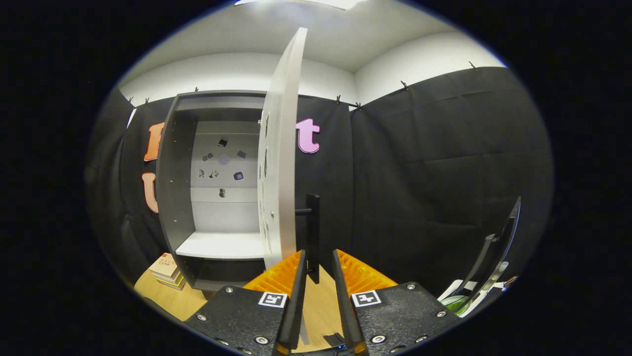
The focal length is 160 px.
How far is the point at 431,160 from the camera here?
72.4cm

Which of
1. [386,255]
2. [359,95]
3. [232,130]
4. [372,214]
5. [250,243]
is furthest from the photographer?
[359,95]

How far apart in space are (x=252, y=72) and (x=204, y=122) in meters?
0.823

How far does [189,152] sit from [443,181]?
124.1cm

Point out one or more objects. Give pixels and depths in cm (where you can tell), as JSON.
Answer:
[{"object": "white shelf", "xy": [222, 245], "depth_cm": 46.9}, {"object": "black vertical bar handle", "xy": [312, 232]}, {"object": "stand", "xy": [480, 262]}, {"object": "shoe cabinet", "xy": [170, 198]}]

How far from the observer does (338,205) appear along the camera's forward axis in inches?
47.82

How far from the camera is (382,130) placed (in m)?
1.048

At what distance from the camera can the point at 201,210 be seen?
1.940 ft

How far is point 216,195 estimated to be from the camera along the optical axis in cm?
62.9

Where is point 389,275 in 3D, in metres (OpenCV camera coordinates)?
(0.506, 0.751, 0.917)

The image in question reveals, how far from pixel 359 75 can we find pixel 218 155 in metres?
1.844

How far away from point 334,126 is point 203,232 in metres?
1.203

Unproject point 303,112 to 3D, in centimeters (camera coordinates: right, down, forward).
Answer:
(-12.2, -62.6, 112.3)

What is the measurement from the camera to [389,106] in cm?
95.4

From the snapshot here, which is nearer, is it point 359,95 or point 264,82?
point 264,82

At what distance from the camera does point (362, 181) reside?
1.232 meters

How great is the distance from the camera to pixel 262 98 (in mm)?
470

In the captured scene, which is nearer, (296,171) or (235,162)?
(235,162)
